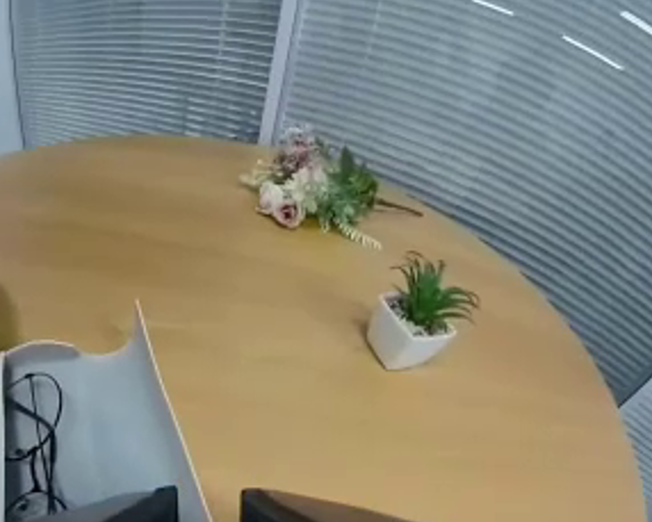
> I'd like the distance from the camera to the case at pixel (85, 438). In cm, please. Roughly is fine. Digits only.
15
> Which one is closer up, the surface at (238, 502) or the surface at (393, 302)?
surface at (238, 502)
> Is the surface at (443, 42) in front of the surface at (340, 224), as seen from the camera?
no
